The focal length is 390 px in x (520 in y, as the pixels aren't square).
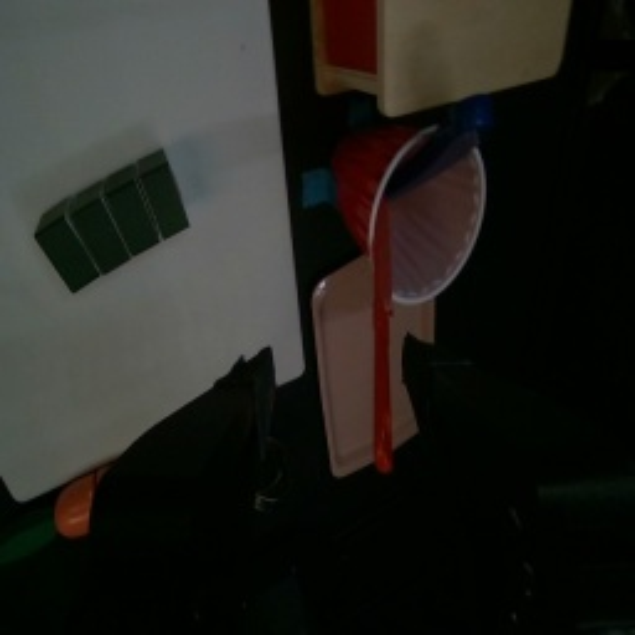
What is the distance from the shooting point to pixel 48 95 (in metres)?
0.247

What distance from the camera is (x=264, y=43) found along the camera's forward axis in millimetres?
286

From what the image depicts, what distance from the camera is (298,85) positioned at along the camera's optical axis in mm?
308

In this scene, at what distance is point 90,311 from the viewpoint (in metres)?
0.307

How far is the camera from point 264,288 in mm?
363

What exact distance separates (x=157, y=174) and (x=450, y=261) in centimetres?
20.3

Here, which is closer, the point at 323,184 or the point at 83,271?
the point at 83,271

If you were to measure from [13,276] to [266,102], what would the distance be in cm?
20.8

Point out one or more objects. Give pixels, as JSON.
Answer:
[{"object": "cup", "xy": [412, 202]}]

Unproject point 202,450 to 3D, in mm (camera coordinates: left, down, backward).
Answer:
(25, 21, -81)

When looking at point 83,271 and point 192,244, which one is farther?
point 192,244

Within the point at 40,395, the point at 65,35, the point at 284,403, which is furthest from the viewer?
the point at 284,403

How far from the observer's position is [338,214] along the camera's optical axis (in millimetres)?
365

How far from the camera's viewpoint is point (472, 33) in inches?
8.63

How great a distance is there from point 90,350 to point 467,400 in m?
0.317

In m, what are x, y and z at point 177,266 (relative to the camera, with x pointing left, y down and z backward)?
(0.120, -0.032, -0.324)

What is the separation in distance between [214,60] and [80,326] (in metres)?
0.187

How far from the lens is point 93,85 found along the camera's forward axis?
255 millimetres
